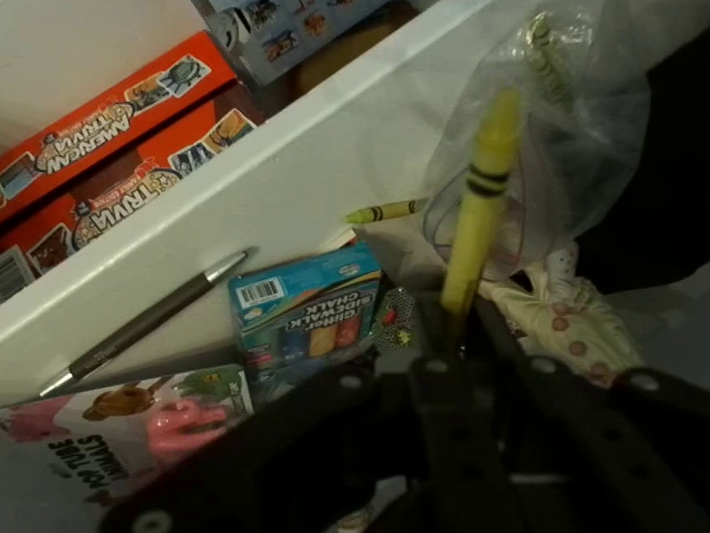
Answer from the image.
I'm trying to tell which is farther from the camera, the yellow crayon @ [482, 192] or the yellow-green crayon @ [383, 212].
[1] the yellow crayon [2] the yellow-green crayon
2
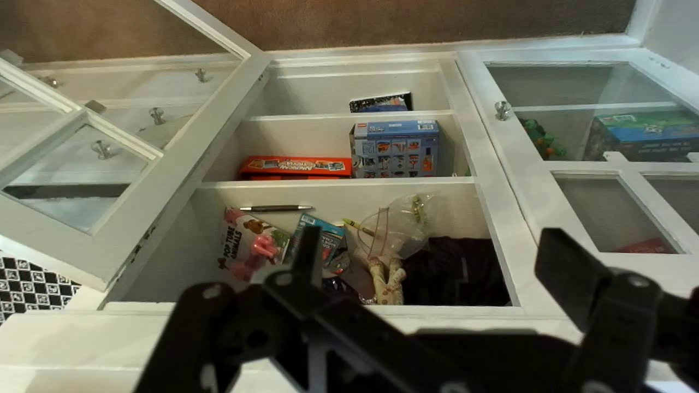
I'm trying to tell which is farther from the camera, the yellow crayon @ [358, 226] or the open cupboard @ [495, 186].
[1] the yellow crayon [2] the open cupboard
1
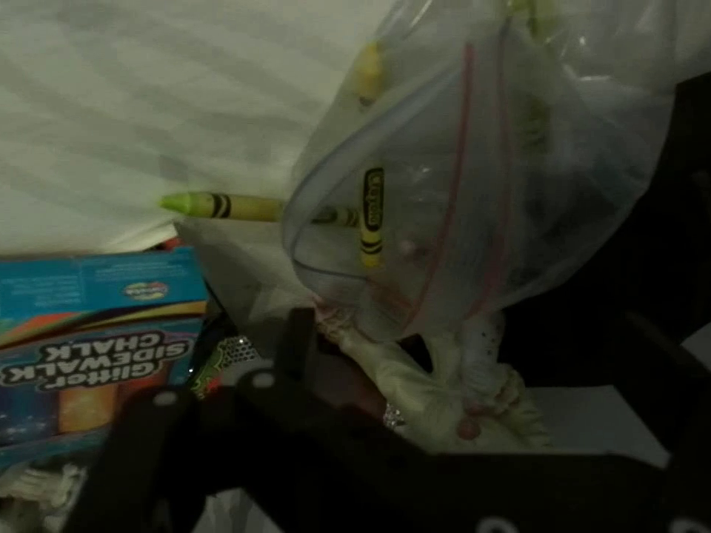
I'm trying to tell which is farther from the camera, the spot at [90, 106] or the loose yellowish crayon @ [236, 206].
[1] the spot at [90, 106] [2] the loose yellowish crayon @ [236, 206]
2
